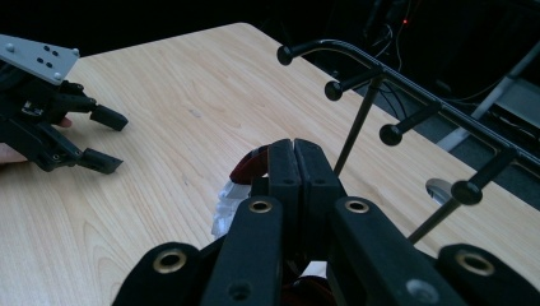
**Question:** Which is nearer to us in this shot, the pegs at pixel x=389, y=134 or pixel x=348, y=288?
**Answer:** Pixel x=348, y=288

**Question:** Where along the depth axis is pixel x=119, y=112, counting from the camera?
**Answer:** Approx. 0.400 m

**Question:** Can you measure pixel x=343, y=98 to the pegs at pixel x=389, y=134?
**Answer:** Approx. 0.364 m

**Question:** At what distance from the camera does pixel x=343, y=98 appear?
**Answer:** Approx. 0.494 m

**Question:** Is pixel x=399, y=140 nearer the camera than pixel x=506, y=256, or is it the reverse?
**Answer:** Pixel x=399, y=140

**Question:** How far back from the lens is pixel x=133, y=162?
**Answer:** Approx. 0.344 m

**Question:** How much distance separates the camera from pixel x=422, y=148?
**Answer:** Approx. 0.431 m

